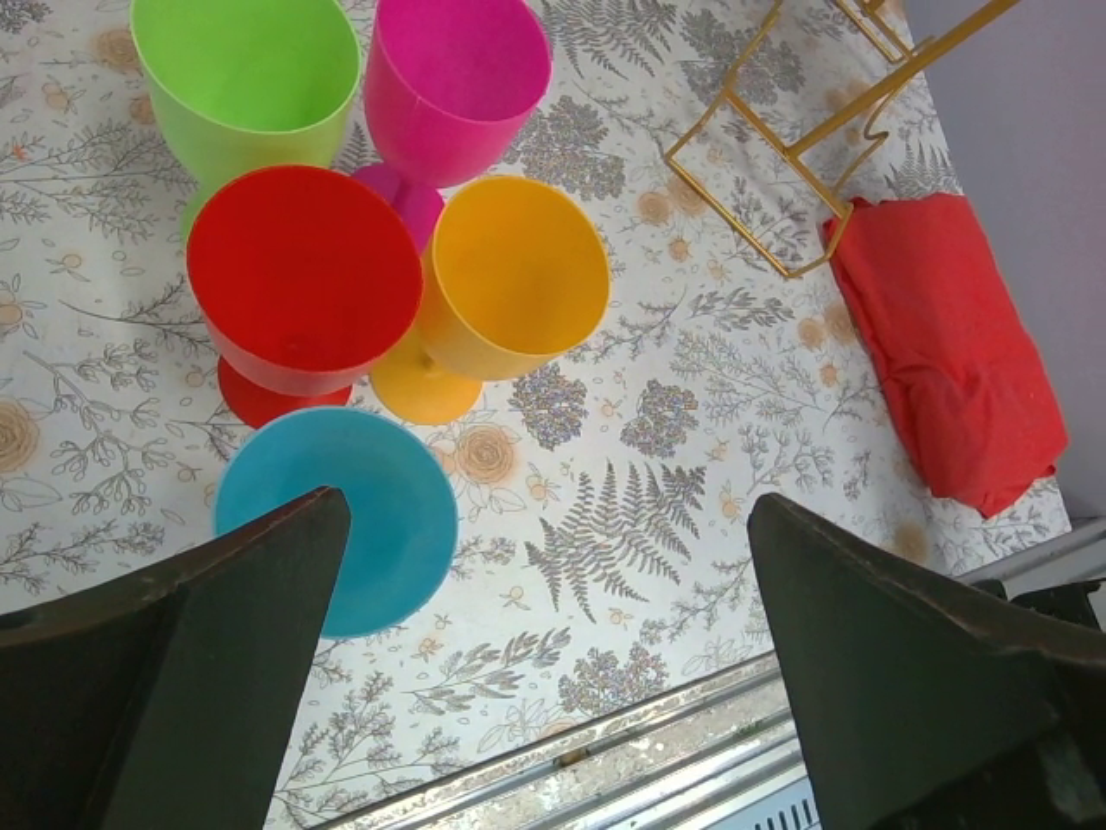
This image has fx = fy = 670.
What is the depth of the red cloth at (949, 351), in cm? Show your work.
Actual size ~ 30.6 cm
Opposite edges: (886, 203), (1014, 500)
Size in the image = sqrt((1014 - 886)**2 + (500 - 203)**2) = 323 px
Depth = focal length * actual size / size in the image = 670 * 30.6 / 323 = 63.5 cm
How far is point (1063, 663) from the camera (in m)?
0.06
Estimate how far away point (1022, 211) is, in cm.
72.4
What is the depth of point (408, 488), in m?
0.27
